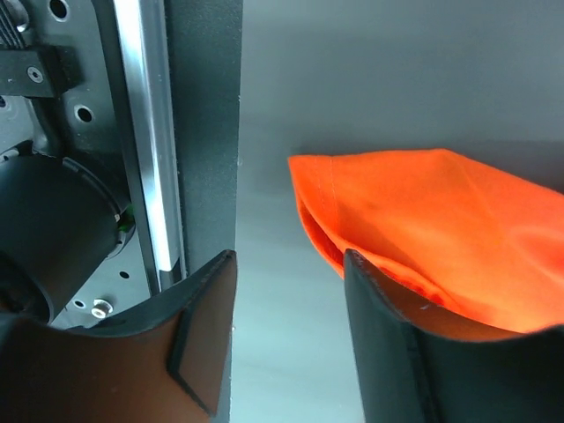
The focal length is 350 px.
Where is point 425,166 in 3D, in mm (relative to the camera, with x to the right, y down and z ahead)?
(58, -19, 143)

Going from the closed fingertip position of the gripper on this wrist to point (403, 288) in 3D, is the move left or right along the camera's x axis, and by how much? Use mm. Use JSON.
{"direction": "right", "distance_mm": 33}

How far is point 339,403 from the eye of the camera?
273 mm

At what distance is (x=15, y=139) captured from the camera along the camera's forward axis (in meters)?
0.158

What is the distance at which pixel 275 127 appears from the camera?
0.486ft

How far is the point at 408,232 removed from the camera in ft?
0.526

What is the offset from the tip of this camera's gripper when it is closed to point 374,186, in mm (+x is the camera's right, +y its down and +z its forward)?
(38, -30, 2)

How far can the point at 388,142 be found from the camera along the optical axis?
0.143 m

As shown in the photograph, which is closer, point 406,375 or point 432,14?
point 406,375

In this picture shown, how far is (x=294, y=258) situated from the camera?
191mm

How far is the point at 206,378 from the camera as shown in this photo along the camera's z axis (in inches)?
3.96

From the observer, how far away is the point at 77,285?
15.6 centimetres

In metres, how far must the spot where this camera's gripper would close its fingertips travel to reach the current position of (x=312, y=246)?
0.036

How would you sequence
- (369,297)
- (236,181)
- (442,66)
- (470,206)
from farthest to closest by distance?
(236,181) > (470,206) > (442,66) > (369,297)

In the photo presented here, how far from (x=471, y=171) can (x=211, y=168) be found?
0.383 feet

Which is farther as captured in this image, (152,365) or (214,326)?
(214,326)

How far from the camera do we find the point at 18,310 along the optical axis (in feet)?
0.436

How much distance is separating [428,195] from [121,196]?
0.145 meters

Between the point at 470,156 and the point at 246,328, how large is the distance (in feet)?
0.575

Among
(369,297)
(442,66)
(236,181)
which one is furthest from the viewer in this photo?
(236,181)

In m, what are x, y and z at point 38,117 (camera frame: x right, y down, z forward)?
(-0.113, -0.043, 0.156)

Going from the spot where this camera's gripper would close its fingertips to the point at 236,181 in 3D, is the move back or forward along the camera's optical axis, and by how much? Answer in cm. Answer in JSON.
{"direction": "forward", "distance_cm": 2.3}

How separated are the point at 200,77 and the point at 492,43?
4.35 inches

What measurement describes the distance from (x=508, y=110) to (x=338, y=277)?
11.3 centimetres

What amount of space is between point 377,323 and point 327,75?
9.2 cm

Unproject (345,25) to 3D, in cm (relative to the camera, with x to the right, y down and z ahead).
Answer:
(2.1, -6.6, 12.1)

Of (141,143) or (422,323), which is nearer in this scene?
(422,323)
